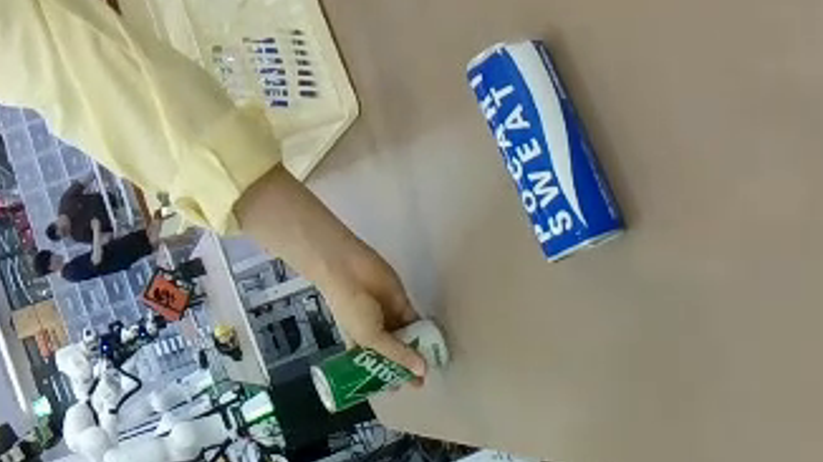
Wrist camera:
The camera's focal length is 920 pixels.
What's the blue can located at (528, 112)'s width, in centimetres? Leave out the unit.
5.1
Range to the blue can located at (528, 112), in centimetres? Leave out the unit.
51.2
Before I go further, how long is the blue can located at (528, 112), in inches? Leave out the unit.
5.1
